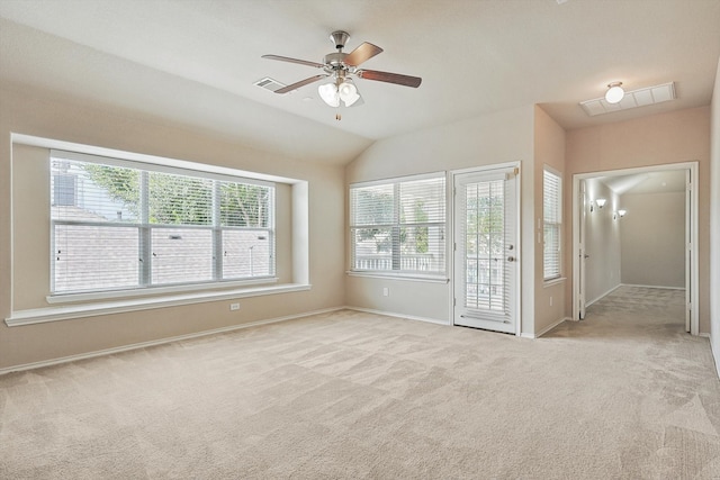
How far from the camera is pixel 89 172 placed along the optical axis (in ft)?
13.7

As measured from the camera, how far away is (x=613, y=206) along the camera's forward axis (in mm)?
9125

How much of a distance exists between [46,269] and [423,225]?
15.0 feet

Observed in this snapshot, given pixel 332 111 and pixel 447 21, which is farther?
pixel 332 111

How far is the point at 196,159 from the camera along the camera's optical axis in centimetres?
470

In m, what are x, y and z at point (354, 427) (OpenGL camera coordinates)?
(-0.03, -1.19, -2.39)

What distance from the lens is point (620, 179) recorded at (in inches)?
310

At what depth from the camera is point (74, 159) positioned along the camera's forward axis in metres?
4.03

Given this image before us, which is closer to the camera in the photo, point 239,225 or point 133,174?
point 133,174

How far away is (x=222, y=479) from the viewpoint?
73.7 inches

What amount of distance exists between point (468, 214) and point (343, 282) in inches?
101

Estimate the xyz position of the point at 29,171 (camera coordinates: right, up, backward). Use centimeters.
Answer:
(-330, 69, -377)

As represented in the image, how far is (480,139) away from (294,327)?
139 inches

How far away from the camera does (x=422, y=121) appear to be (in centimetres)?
519

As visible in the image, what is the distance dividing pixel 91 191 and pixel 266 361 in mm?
2735

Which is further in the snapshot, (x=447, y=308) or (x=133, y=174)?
(x=447, y=308)

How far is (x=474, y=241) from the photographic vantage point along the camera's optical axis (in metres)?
5.10

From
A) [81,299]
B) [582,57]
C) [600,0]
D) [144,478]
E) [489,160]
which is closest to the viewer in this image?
[144,478]

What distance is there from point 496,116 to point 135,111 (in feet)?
13.9

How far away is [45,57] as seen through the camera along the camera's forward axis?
315cm

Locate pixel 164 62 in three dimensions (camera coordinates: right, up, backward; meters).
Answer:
(-1.78, 1.62, -3.44)

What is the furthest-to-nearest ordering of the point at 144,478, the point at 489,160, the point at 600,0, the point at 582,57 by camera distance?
the point at 489,160
the point at 582,57
the point at 600,0
the point at 144,478

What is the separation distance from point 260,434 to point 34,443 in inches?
51.1
